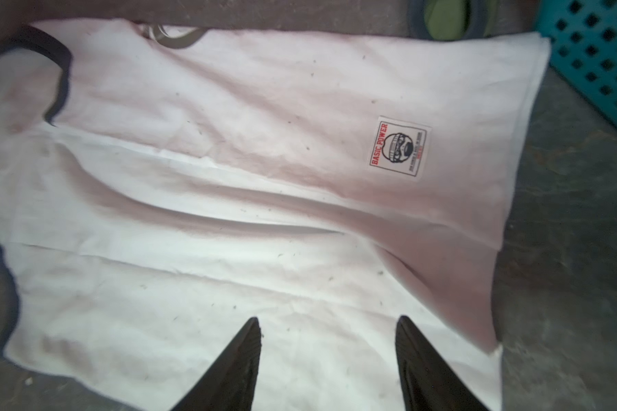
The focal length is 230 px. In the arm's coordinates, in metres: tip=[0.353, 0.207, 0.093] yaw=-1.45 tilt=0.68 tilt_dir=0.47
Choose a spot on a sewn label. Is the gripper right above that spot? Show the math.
Sewn label: pixel (401, 139)
Where the gripper would land: (351, 291)
Offset right in the picture ≈ 0.041 m
Offset up in the picture ≈ 0.107 m
Picture right, in the arm's axes = (cos(yaw), sin(yaw)) = (cos(-1.45), sin(-1.45)) = (0.121, -0.993)
Picture up, in the arm's axes = (-sin(yaw), cos(yaw)) = (0.993, 0.121)
Move = offset right · picture right + offset up · picture up = 0.041 · (0.121, -0.993) + 0.107 · (0.993, 0.121) = (0.111, -0.028) m
Target = tip + move = (0.353, 0.207) + (0.111, -0.028) = (0.464, 0.179) m
Distance to move = √(0.111² + (-0.028)²) = 0.114 m
Lined up (within 0.02 m)? 0.114 ≥ 0.02, so no
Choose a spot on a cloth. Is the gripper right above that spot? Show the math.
Cloth: pixel (218, 194)
Where the gripper would land: (351, 291)
Offset right in the picture ≈ -0.118 m
Offset up in the picture ≈ 0.074 m
Picture right, in the arm's axes = (cos(yaw), sin(yaw)) = (cos(-1.45), sin(-1.45)) = (0.121, -0.993)
Picture up, in the arm's axes = (-sin(yaw), cos(yaw)) = (0.993, 0.121)
Move = offset right · picture right + offset up · picture up = -0.118 · (0.121, -0.993) + 0.074 · (0.993, 0.121) = (0.059, 0.126) m
Target = tip + move = (0.353, 0.207) + (0.059, 0.126) = (0.412, 0.333) m
Distance to move = √(0.059² + 0.126²) = 0.139 m
Lined up (within 0.02 m)? 0.139 ≥ 0.02, so no
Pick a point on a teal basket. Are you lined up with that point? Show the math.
Teal basket: pixel (583, 40)
Where the gripper would land: (351, 291)
Offset right in the picture ≈ 0.137 m
Offset up in the picture ≈ 0.135 m
Picture right, in the arm's axes = (cos(yaw), sin(yaw)) = (cos(-1.45), sin(-1.45)) = (0.121, -0.993)
Picture up, in the arm's axes = (-sin(yaw), cos(yaw)) = (0.993, 0.121)
Move = offset right · picture right + offset up · picture up = 0.137 · (0.121, -0.993) + 0.135 · (0.993, 0.121) = (0.151, -0.120) m
Target = tip + move = (0.353, 0.207) + (0.151, -0.120) = (0.504, 0.087) m
Distance to move = √(0.151² + (-0.120)²) = 0.193 m
Lined up (within 0.02 m)? 0.193 ≥ 0.02, so no
